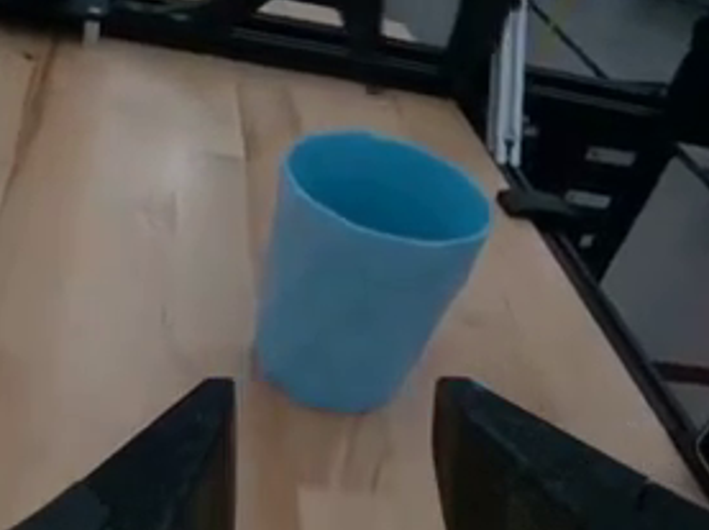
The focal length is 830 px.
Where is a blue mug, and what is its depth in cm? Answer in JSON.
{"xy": [369, 270], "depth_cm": 31.2}
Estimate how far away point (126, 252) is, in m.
0.43
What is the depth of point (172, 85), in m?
0.61
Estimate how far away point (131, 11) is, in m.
0.65
